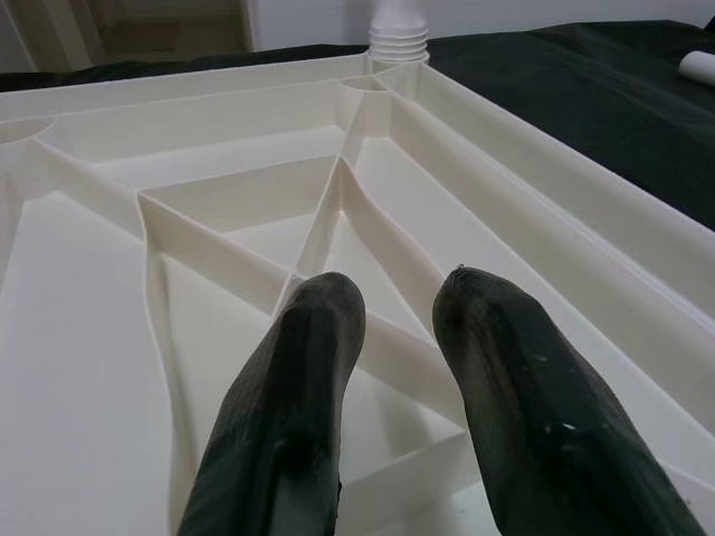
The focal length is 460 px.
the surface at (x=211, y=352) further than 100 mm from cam Yep.
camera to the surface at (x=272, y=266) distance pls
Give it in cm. Around 17.3 cm.
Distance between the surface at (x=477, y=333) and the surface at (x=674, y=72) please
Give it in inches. Around 21.2 in.
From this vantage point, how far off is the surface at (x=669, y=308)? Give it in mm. Around 148 mm.
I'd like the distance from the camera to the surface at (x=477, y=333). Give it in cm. Around 7.5 cm.
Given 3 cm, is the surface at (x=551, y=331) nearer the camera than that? Nope.
